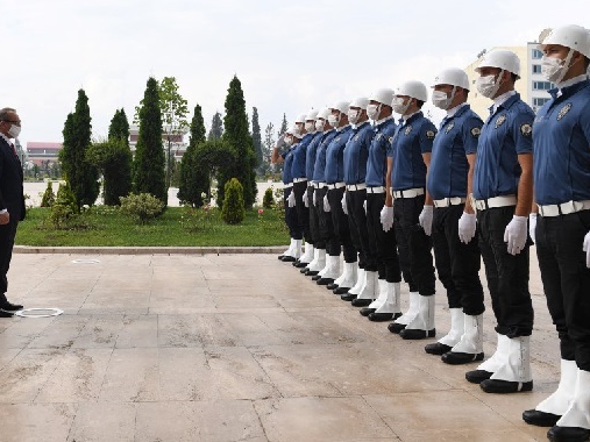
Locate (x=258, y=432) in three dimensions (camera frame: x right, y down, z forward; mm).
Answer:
(-204, 1193, 4265)

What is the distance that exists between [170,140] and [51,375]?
28.7m

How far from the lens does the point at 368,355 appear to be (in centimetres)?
632

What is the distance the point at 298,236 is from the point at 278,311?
5.03 metres

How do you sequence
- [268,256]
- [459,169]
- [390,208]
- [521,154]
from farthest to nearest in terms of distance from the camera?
[268,256], [390,208], [459,169], [521,154]

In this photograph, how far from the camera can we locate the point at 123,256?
47.4 ft

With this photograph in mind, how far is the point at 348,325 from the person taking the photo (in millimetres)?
7736

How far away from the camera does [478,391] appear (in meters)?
5.22

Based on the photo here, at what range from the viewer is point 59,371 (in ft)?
18.6

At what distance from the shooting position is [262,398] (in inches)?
196

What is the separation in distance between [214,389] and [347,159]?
4468mm

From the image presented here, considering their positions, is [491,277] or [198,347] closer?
[491,277]

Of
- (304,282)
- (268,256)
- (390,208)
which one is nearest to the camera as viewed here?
(390,208)

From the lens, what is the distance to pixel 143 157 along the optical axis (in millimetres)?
23505

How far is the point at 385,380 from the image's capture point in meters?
5.46

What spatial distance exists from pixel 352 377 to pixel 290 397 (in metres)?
0.71

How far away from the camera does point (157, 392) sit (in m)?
5.09

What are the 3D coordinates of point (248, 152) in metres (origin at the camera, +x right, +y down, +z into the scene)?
(-1.58, -2.31, 25.65)

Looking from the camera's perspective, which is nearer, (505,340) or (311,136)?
(505,340)

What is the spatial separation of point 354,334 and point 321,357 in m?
1.09

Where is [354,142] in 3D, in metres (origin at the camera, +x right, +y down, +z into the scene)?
(0.70, -0.93, 8.96)

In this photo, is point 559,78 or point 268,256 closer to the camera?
point 559,78

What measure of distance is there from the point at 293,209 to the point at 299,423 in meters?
8.97
